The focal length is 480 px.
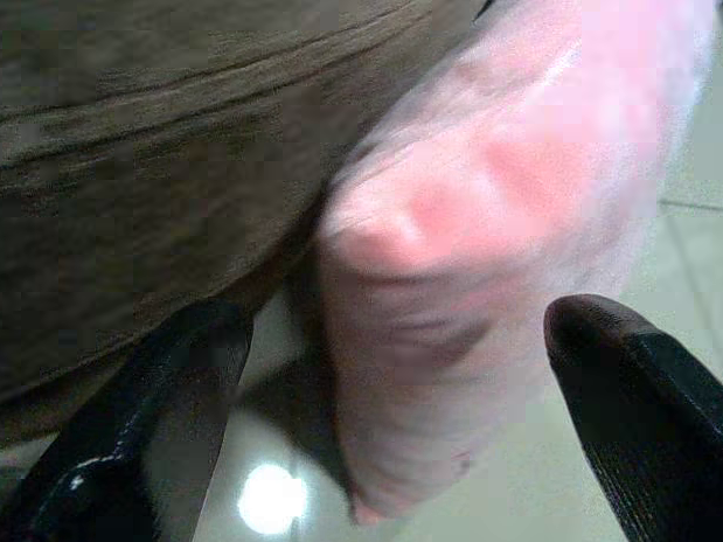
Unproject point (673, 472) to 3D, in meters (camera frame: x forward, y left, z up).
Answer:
(0.064, -0.042, -0.027)

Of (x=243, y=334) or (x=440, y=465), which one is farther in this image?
(x=440, y=465)

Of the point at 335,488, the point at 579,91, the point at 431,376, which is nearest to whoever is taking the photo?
the point at 579,91

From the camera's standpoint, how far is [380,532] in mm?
415

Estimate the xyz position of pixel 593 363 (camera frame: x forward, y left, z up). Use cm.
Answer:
(8.4, -4.1, -1.6)

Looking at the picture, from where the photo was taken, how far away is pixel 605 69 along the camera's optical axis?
14.5 centimetres

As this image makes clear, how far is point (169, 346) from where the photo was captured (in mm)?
75

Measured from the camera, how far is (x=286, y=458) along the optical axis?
42.3cm

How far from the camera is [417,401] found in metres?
0.197

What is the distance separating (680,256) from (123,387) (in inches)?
30.51

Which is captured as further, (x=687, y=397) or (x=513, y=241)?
(x=513, y=241)

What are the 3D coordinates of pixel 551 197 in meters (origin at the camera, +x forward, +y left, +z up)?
(0.124, -0.049, 0.019)

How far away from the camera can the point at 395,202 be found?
0.116 metres

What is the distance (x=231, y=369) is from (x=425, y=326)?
6.1 cm

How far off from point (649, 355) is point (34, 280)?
0.137 m

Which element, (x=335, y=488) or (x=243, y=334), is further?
(x=335, y=488)

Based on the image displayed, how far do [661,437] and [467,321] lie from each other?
7.2cm

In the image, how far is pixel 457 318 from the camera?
0.134 m

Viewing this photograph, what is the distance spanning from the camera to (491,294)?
12.8 centimetres

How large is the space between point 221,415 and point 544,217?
0.091 metres

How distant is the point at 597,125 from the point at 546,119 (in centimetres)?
1.9

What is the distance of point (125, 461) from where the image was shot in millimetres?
58

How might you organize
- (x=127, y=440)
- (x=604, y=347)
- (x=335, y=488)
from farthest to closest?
(x=335, y=488) > (x=604, y=347) > (x=127, y=440)
